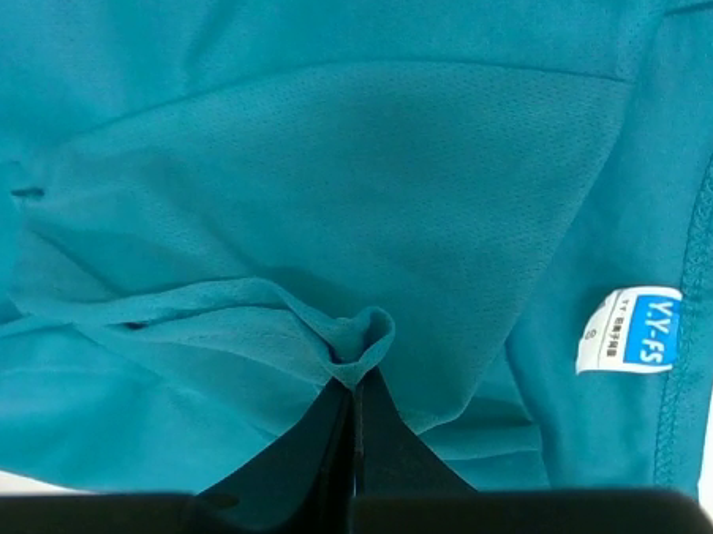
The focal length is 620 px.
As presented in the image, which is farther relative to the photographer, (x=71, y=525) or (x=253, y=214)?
(x=253, y=214)

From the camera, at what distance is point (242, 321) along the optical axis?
0.626ft

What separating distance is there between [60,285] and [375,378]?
13.5 cm

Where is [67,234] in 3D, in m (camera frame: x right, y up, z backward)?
(-0.098, 0.011, -0.215)

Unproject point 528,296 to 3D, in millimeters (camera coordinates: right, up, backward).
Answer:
(48, -8, -171)

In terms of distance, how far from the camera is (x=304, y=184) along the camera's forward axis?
7.26 inches

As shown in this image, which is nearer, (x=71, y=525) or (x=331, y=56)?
(x=71, y=525)

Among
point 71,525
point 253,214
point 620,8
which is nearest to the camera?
point 71,525

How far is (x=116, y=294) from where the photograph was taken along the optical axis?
21.4 cm

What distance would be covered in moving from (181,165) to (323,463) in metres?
0.13

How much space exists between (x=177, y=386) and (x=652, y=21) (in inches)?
7.59

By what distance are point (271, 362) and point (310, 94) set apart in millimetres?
81

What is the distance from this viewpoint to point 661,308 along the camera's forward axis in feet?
0.56

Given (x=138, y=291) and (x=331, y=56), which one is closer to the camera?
(x=331, y=56)

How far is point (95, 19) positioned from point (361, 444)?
6.23 inches

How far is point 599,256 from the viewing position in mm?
171

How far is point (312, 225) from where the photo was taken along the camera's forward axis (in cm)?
18.8

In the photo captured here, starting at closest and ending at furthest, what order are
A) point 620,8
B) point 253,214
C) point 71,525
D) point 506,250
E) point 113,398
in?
point 71,525, point 620,8, point 506,250, point 253,214, point 113,398

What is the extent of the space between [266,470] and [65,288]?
15.9cm

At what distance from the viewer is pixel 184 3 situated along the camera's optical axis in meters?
0.18

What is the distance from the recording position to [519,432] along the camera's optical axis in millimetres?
194

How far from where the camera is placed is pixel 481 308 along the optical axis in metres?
0.17

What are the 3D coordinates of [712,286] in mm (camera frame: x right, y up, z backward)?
(96, -5, -163)
